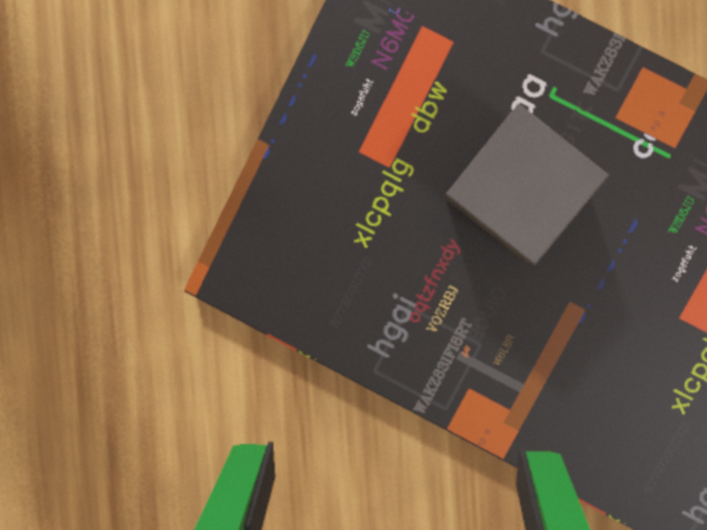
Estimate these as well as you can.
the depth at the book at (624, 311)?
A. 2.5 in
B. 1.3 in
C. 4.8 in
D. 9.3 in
D. 9.3 in
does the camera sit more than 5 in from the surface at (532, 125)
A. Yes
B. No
A. Yes
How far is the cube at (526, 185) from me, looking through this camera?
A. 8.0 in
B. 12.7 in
A. 8.0 in
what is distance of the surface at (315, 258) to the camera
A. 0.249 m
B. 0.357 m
A. 0.249 m
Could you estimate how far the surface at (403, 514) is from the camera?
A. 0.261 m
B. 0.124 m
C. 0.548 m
A. 0.261 m
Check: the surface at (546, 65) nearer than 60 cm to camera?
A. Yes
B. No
A. Yes
